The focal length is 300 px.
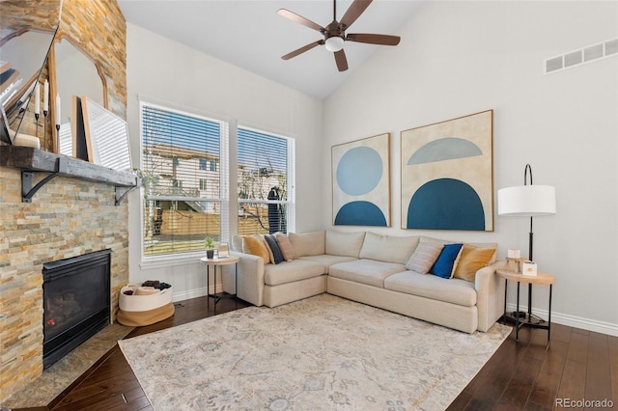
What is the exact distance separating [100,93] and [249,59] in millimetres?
2110

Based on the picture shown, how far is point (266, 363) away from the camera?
7.72 ft

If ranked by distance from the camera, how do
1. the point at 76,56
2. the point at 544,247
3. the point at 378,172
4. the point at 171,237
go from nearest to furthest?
the point at 76,56, the point at 544,247, the point at 171,237, the point at 378,172

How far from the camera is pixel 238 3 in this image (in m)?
3.59

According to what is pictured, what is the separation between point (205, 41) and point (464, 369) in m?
4.60

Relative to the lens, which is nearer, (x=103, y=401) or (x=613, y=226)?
(x=103, y=401)

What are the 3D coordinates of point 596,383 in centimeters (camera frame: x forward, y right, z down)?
(210, 201, 125)

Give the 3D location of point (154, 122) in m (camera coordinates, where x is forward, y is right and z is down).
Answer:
(3.80, -1.95, -1.06)

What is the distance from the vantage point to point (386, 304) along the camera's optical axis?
352 cm

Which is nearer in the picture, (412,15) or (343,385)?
(343,385)

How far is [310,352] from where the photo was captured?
252 centimetres

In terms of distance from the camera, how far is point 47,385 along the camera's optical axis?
2.07 meters

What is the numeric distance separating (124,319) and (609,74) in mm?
5442

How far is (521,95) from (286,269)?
3.42 meters

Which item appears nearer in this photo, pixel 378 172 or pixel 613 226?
pixel 613 226

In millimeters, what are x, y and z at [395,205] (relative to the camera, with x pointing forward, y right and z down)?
(4621, 1333, -7)

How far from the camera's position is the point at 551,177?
322cm

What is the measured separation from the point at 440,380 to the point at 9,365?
290 centimetres

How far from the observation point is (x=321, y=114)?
5762 millimetres

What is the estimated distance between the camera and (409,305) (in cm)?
331

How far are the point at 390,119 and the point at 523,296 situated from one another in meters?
2.94

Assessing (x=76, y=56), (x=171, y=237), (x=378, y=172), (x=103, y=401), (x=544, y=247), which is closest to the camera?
(x=103, y=401)

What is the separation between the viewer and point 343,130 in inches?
212
